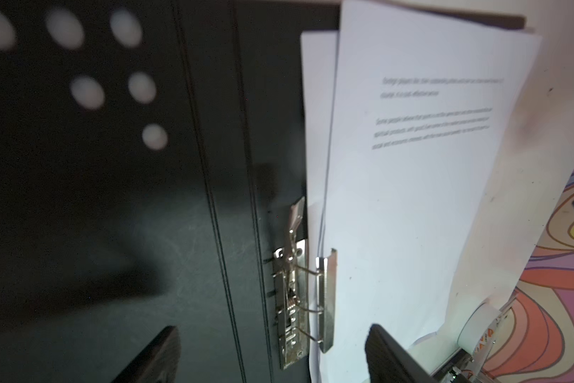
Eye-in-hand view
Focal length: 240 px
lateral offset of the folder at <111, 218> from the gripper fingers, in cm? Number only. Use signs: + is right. -5.6
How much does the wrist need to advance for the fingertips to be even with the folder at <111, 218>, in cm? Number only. 1.4
